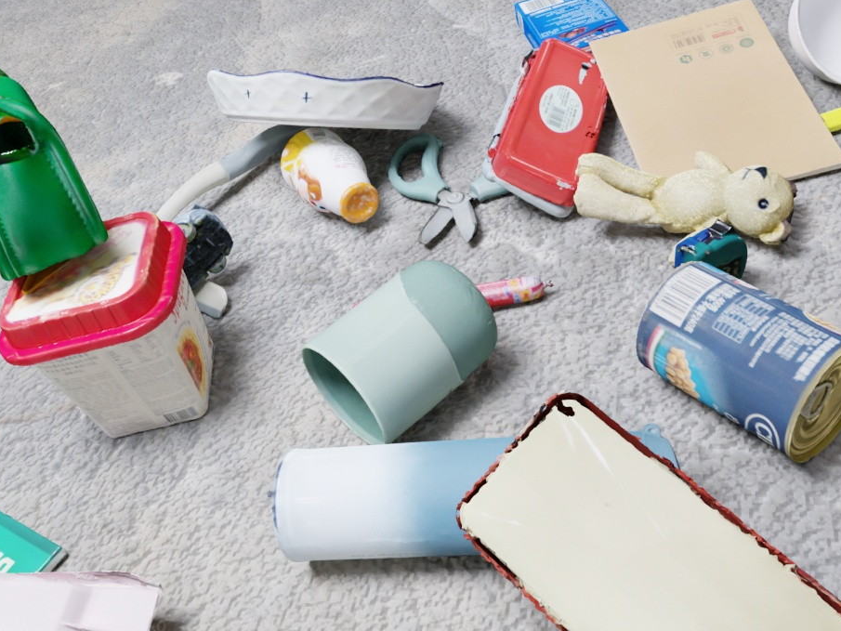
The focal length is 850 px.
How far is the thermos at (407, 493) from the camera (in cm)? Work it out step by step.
Edge pixels: (279, 462), (503, 452)
True span across the line of sight ≈ 12.3 cm
Span in the image = sqrt((503 - 279)^2 + (462 - 452)^2) = 224 px
Distance = focal length * true span / span in the image = 850 * 12.3 / 224 = 46.7 cm
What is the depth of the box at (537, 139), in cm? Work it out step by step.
Edge pixels: (579, 49), (522, 200)
True span across the line of sight ≈ 13.7 cm
Span in the image = sqrt((579 - 522)^2 + (200 - 49)^2) = 161 px
Distance = focal length * true span / span in the image = 850 * 13.7 / 161 = 72.3 cm
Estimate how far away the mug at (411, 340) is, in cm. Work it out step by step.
Edge pixels: (330, 407), (478, 290)
True span across the line of sight ≈ 12.4 cm
Span in the image = sqrt((478 - 330)^2 + (407 - 290)^2) = 189 px
Distance = focal length * true span / span in the image = 850 * 12.4 / 189 = 55.8 cm
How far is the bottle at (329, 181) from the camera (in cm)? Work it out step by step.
Edge pixels: (294, 135), (368, 219)
True span across the line of sight ≈ 9.6 cm
Span in the image = sqrt((368 - 294)^2 + (219 - 135)^2) = 112 px
Distance = focal length * true span / span in the image = 850 * 9.6 / 112 = 72.9 cm
